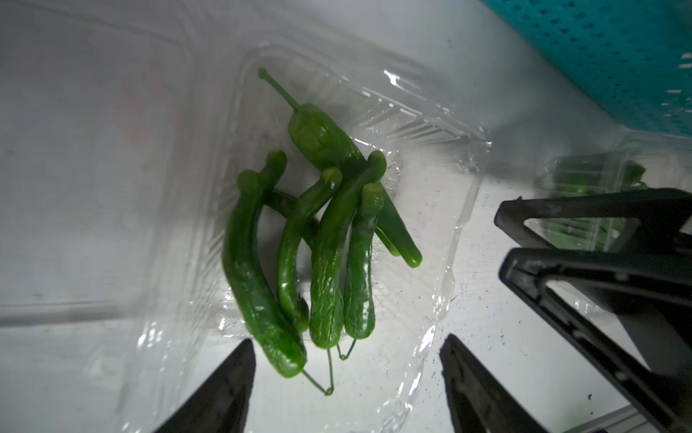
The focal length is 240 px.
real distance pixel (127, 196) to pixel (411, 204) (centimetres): 17.1
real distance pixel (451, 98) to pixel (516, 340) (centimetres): 24.4
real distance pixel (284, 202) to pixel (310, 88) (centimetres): 6.5
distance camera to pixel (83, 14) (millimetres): 106
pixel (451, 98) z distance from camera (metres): 0.174
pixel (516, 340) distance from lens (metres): 0.256
